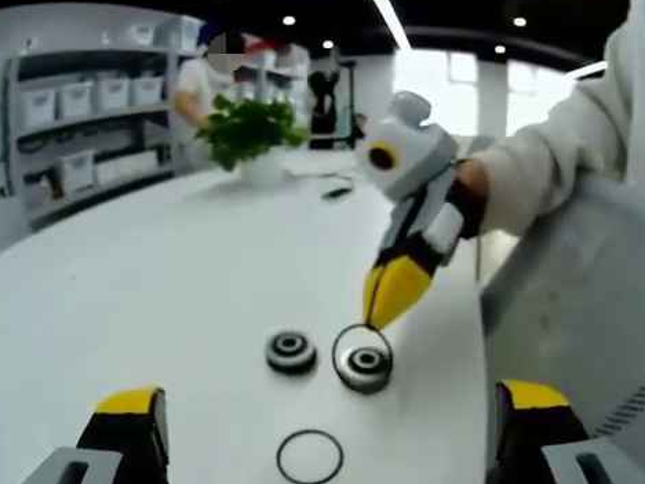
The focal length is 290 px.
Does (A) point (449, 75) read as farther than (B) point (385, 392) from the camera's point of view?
Yes

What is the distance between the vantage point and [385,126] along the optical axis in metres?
0.22

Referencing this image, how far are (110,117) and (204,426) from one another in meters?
2.49

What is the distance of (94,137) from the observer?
6.258ft

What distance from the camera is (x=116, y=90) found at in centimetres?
156.5

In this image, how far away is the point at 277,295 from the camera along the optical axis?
0.34 m

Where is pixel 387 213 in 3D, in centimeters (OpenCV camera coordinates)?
(14.2, -6.3, 62.5)

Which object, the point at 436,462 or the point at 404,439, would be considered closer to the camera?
the point at 436,462

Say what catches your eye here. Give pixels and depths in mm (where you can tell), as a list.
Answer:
- thin black rubber ring (364, 348)
- green plant (251, 134): 804 mm

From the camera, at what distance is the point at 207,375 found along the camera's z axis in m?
0.22

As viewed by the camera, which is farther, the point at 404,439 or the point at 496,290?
the point at 496,290

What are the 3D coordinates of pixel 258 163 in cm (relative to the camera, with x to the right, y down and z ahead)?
(-19.7, -24.2, 86.7)

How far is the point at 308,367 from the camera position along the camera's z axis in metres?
0.23

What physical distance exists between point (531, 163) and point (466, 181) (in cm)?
10.1

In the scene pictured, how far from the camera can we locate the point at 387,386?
0.21m

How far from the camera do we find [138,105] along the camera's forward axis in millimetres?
1789

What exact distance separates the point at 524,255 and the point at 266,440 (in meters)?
0.32

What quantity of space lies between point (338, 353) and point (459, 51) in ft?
18.59
